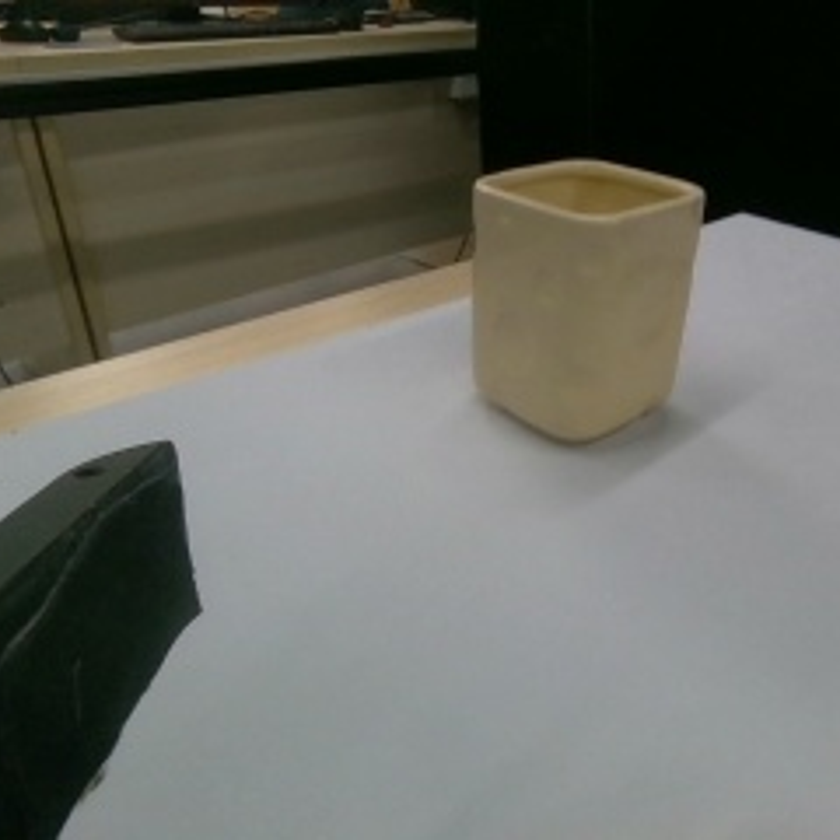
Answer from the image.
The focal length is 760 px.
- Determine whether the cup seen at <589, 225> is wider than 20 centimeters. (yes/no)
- No
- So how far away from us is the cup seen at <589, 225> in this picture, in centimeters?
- 29.3 centimeters
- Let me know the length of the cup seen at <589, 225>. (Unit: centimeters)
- 13.6 centimeters
